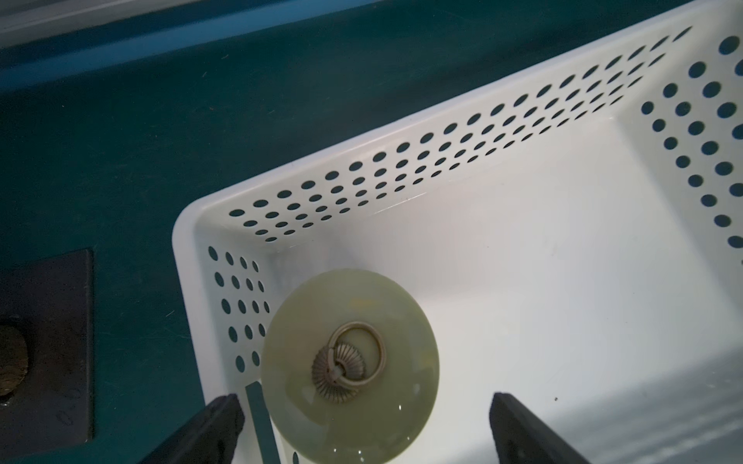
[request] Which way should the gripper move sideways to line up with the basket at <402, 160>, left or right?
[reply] right
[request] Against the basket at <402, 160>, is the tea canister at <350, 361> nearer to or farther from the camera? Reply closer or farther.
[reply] closer
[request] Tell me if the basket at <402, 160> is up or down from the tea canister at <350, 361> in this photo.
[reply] up
